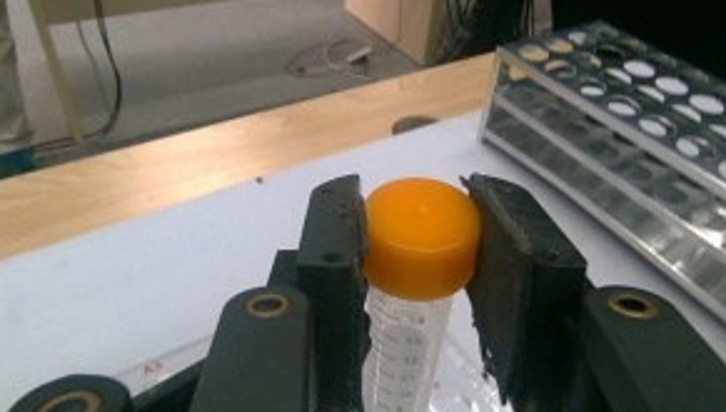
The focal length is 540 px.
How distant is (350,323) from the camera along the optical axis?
0.075 metres

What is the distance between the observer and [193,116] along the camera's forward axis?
1.627m

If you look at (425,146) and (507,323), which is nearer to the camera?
(507,323)

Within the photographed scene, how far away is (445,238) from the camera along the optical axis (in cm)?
8.6

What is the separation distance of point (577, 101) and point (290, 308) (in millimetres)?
289

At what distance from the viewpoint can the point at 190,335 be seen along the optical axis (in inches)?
10.19

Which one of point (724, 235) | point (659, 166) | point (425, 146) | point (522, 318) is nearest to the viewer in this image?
point (522, 318)

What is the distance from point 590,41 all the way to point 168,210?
298 millimetres

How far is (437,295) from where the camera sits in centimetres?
9.0

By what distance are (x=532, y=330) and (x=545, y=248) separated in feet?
0.039

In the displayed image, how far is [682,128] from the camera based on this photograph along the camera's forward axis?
0.956 ft

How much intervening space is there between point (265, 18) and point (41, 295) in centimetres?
209.6

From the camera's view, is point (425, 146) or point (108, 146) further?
point (108, 146)

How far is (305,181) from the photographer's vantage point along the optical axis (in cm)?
35.1

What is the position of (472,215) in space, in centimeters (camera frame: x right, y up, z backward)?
(1.9, -0.2, -9.3)

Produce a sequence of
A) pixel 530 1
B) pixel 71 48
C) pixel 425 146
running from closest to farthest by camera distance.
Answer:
pixel 425 146, pixel 530 1, pixel 71 48

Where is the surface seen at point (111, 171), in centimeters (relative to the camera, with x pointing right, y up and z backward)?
(-17.7, 2.4, -37.9)

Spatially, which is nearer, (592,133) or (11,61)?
(592,133)

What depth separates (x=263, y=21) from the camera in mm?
2179

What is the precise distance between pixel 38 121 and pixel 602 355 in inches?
70.79

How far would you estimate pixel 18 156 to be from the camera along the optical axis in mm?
1303

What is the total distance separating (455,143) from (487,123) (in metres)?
0.027

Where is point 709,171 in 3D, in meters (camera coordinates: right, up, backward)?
(0.169, 0.017, -0.265)
